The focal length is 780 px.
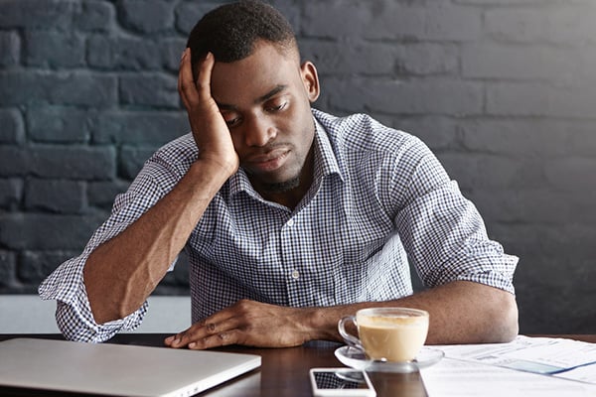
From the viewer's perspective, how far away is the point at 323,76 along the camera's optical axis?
2.07 m

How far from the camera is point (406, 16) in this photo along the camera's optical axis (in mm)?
2078

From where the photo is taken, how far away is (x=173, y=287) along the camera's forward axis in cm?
208

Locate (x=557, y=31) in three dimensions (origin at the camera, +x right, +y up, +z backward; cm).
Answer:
(70, 45, -210)

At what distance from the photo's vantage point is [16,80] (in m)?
2.03

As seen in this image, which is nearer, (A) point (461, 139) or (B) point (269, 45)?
(B) point (269, 45)

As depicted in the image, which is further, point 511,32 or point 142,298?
point 511,32

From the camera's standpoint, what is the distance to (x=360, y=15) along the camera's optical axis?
6.79 feet

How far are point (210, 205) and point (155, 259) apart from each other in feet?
0.80

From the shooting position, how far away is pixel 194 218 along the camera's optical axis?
1.49 meters

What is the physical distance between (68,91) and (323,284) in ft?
2.94

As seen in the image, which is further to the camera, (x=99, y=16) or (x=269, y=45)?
(x=99, y=16)

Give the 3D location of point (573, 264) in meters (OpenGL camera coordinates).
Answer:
(0.75, -0.18, -2.12)

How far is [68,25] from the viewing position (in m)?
2.04

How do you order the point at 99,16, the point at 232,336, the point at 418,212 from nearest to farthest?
the point at 232,336, the point at 418,212, the point at 99,16

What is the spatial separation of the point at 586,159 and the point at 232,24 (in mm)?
1084

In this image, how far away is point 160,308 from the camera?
2.07m

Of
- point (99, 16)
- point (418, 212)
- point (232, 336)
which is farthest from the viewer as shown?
point (99, 16)

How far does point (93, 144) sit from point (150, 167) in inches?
17.7

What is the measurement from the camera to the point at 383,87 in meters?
2.08

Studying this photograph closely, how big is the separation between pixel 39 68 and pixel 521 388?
155 cm

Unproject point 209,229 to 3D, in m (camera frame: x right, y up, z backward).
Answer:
(-0.19, -0.07, -1.66)

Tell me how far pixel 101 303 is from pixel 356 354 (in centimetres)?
54
